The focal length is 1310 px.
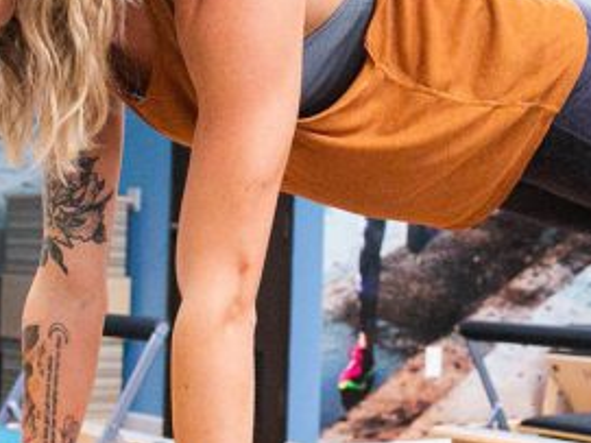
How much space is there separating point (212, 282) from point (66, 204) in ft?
1.45

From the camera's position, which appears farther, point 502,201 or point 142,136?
point 142,136

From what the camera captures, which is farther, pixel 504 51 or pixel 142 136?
pixel 142 136

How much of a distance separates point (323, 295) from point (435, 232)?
27.0 inches

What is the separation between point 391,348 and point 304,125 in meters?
4.56

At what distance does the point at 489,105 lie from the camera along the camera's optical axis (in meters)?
1.37

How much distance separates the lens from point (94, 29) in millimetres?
1135

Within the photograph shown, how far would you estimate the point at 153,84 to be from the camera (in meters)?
1.30

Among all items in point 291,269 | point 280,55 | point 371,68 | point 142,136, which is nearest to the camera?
point 280,55

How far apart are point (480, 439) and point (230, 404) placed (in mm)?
3169

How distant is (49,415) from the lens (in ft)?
4.64

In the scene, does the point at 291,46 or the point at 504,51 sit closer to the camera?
the point at 291,46

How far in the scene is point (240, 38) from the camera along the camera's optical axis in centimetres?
106

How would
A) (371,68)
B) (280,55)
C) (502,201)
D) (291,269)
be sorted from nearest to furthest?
1. (280,55)
2. (371,68)
3. (502,201)
4. (291,269)

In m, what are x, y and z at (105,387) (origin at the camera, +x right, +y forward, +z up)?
(-0.92, 6.38, -0.80)

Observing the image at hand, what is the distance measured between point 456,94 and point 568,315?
5.17 m

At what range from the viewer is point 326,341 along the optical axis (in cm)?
556

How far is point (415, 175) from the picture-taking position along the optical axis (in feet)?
4.52

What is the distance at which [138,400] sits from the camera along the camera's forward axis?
6663 mm

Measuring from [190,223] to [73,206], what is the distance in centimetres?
40

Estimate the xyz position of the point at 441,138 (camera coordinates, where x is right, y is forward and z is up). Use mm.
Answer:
(150, 1343, 85)

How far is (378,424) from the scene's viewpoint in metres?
5.68

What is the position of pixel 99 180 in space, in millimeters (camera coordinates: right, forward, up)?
(-214, 1437, 45)
